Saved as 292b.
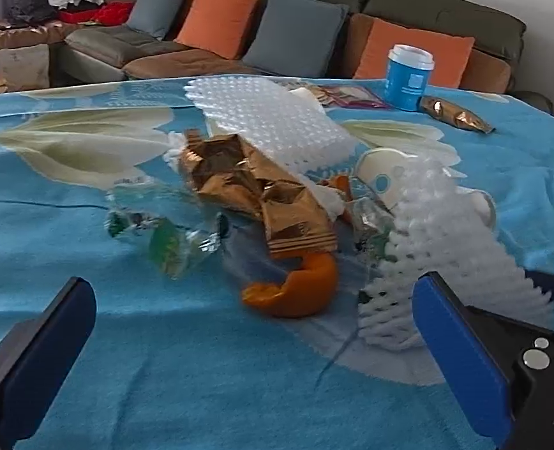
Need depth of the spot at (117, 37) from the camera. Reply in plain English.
The depth of the spot at (117, 37) is 183.5 cm.

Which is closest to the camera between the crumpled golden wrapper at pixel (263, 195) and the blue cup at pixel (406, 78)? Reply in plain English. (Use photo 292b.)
Looking at the crumpled golden wrapper at pixel (263, 195) and the blue cup at pixel (406, 78), the camera sits closer to the crumpled golden wrapper.

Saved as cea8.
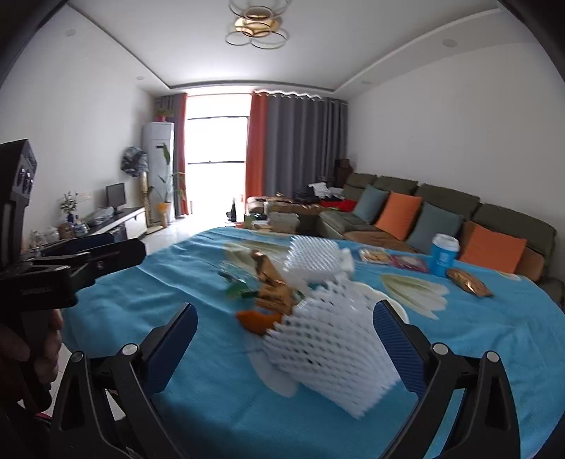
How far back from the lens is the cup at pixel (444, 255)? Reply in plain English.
The range from the camera to the cup at pixel (444, 255) is 34.5 cm.

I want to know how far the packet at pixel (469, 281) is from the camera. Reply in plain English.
The distance between the camera and the packet at pixel (469, 281) comes out to 29.6 cm.

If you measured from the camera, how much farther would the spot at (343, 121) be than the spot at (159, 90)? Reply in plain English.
The spot at (343, 121) is more remote from the camera than the spot at (159, 90) by 101.9 cm.

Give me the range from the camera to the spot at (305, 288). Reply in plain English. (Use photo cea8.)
The spot at (305, 288) has a depth from the camera of 25.6 cm.

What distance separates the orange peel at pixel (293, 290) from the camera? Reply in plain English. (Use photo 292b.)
The camera is separated from the orange peel at pixel (293, 290) by 17.4 cm.

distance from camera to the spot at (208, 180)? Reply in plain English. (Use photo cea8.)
The photo places the spot at (208, 180) at a depth of 385.7 cm.

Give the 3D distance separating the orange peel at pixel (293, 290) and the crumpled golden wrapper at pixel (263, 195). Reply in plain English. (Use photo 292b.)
distance from the orange peel at pixel (293, 290) to the crumpled golden wrapper at pixel (263, 195) is roughly 4.8 cm

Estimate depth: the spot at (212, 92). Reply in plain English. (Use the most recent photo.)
The spot at (212, 92) lies at roughly 306.7 cm from the camera.

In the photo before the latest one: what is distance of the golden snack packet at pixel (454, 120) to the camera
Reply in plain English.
Looking through the camera, the golden snack packet at pixel (454, 120) is about 45.2 cm away.

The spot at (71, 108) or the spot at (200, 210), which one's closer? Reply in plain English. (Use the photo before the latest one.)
Of the two, the spot at (200, 210) and the spot at (71, 108), the one nearest the camera is the spot at (200, 210).

